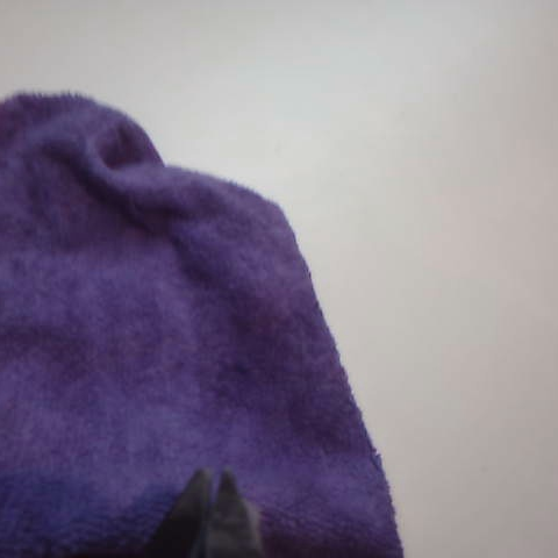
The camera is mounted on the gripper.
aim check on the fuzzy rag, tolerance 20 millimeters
No

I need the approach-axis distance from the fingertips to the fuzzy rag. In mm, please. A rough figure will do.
About 84 millimeters

